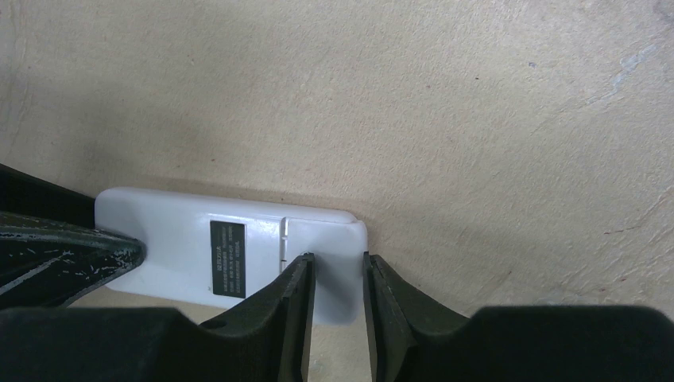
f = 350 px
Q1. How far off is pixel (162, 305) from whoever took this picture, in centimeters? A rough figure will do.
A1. 19

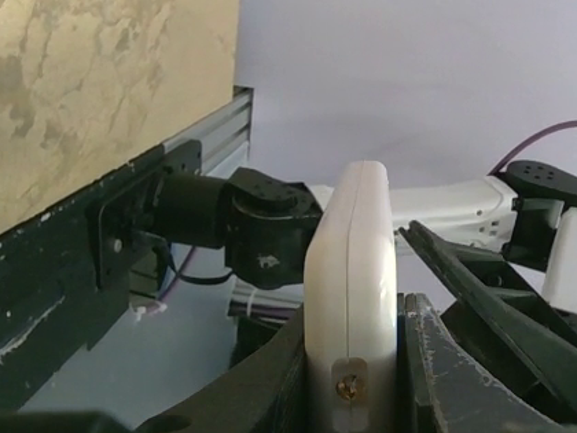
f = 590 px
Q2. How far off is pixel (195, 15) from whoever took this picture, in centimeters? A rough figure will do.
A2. 58

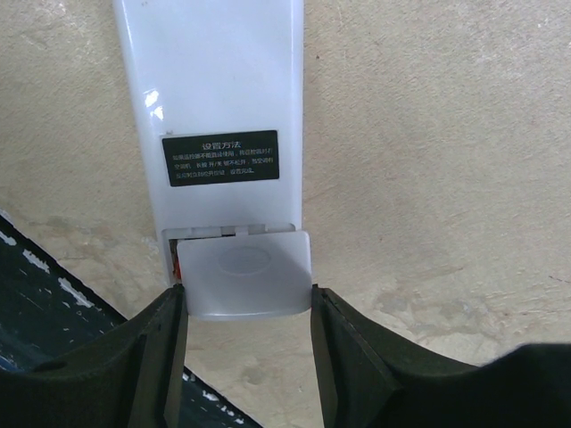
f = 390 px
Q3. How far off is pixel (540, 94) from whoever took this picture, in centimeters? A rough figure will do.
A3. 14

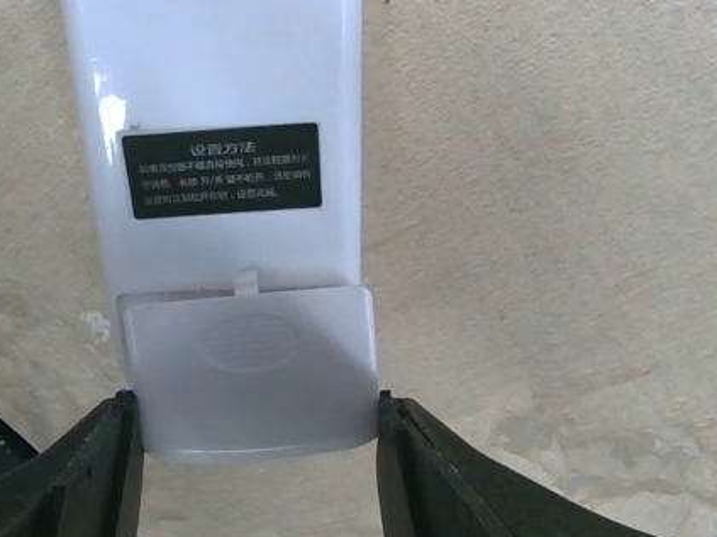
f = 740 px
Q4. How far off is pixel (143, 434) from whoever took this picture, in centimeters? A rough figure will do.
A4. 14

